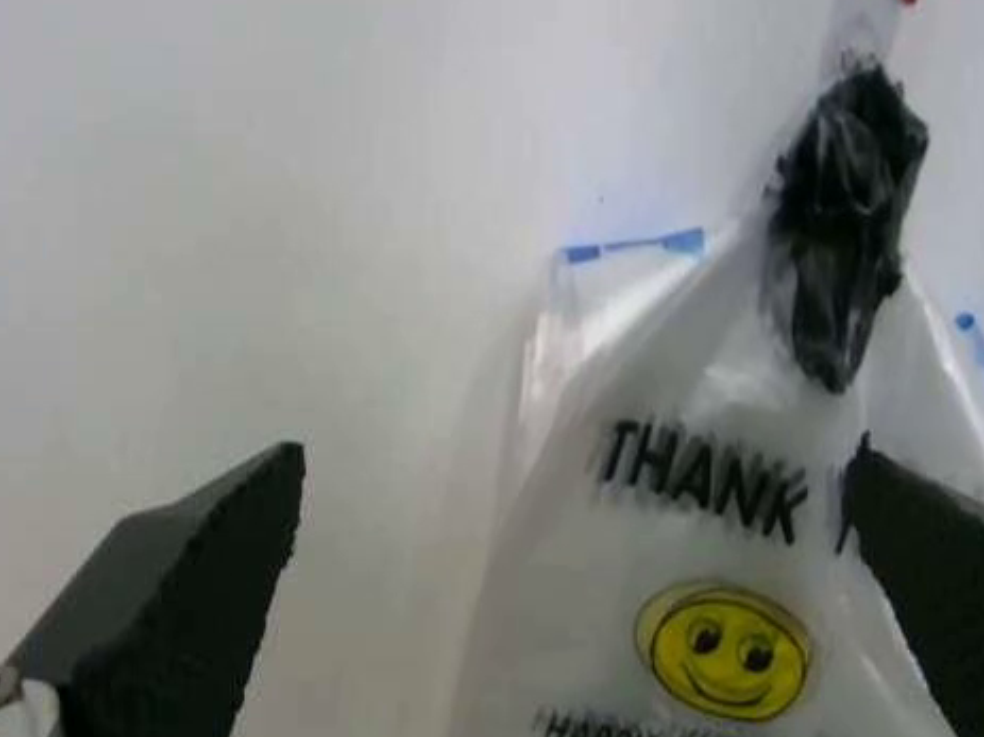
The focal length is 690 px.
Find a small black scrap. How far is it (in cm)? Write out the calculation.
Position in the image: (851, 166)
Edges: (775, 212), (898, 237)
Apparent size = √((898 − 775)² + (237 − 212)²) = 126 px
True size ≈ 7.2 cm
Depth = focal length × true size / apparent size = 690 × 7.2 / 126 = 39.4 cm
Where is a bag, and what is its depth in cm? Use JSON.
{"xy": [700, 733], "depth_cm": 44.7}
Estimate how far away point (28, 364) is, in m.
0.36
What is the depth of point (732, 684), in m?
0.44
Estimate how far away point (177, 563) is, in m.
0.09
